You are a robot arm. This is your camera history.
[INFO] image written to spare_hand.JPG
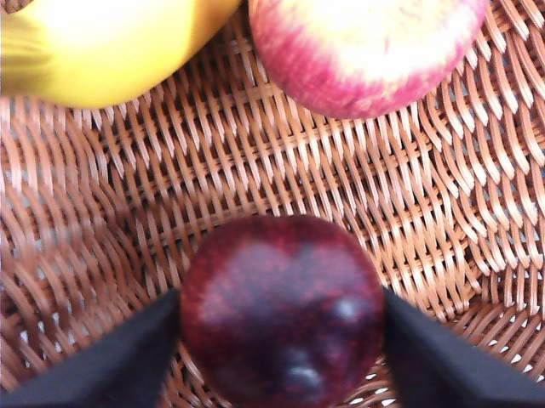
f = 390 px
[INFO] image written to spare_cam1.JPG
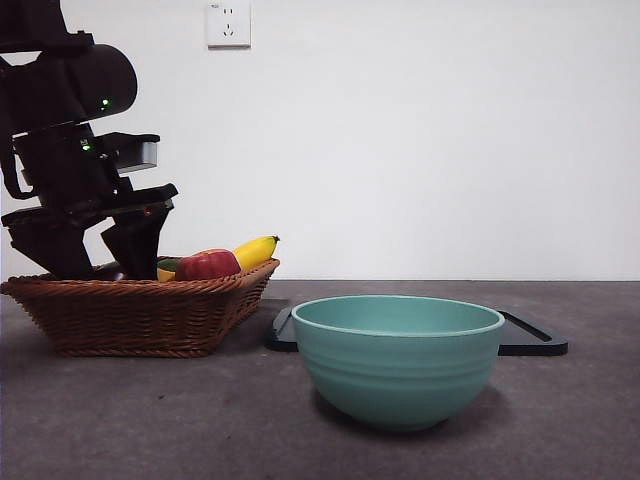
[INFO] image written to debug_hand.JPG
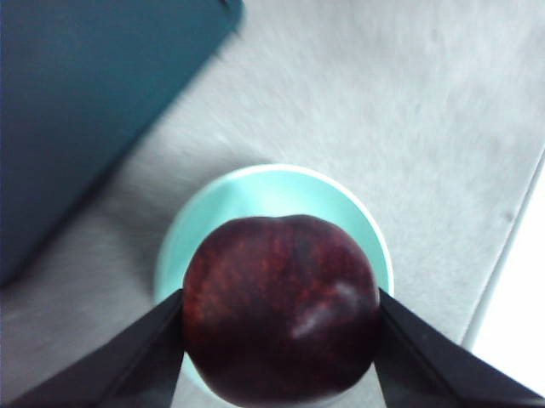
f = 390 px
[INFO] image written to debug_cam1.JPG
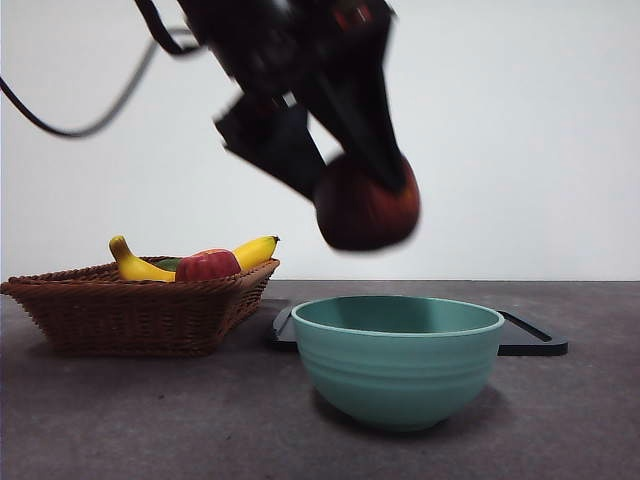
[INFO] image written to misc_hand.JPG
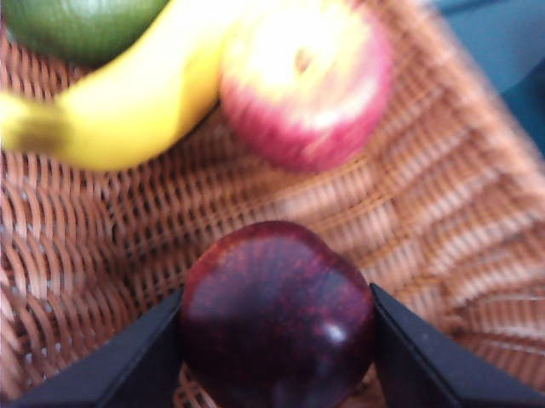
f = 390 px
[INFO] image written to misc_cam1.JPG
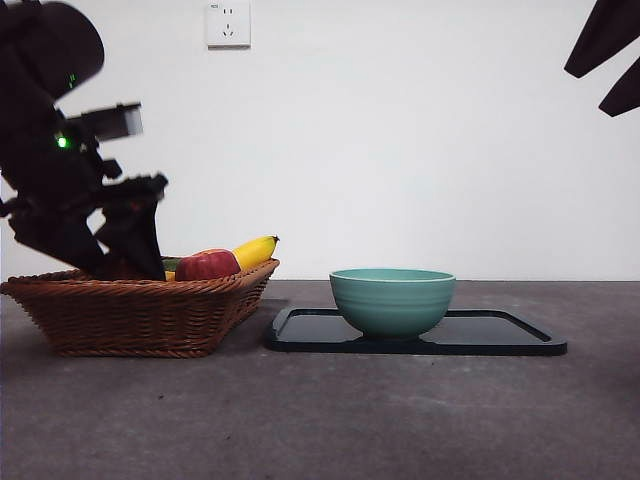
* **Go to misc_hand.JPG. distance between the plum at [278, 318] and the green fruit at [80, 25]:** 6.3 in
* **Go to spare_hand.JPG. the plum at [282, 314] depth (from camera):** 3.8 in
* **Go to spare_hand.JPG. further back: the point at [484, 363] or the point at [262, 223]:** The point at [262, 223]
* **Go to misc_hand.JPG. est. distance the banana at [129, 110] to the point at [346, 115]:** 3.2 in
